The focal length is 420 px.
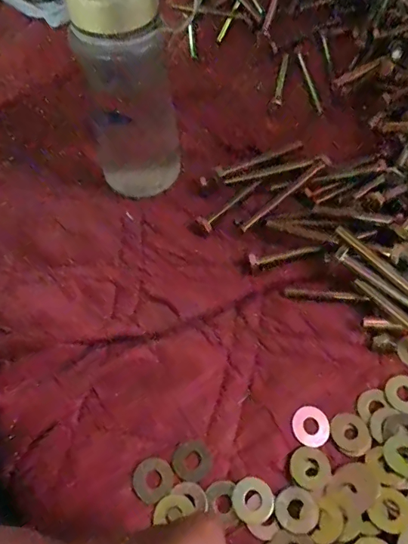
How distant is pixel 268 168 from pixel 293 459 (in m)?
0.24

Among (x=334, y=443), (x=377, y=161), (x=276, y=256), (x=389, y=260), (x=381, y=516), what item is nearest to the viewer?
(x=381, y=516)

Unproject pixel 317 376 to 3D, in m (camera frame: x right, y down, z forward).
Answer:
(0.080, 0.073, 0.296)

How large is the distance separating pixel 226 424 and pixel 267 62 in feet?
1.32

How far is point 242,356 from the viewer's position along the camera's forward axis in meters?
0.30

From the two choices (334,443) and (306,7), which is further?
(306,7)

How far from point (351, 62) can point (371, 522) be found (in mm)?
441

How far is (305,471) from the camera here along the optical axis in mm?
259

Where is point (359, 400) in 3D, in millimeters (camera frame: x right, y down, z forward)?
(104, 87, 284)

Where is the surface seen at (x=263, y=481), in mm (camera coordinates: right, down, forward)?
(36, 127, 257)

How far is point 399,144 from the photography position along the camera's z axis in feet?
1.27

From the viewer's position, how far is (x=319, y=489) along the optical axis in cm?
25.3

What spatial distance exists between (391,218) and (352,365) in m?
0.12

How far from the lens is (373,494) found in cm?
24.8

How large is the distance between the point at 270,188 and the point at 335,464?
0.23 meters

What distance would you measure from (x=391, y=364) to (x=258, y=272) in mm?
117

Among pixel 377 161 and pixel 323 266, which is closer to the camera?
pixel 323 266

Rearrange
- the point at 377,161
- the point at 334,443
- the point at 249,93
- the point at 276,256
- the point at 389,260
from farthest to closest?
the point at 249,93, the point at 377,161, the point at 276,256, the point at 389,260, the point at 334,443

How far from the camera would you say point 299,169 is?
1.254 ft

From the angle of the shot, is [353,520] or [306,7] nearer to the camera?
[353,520]

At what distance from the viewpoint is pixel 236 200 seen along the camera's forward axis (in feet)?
1.24

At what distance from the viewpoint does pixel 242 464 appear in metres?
0.26

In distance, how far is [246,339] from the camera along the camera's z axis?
0.31 meters
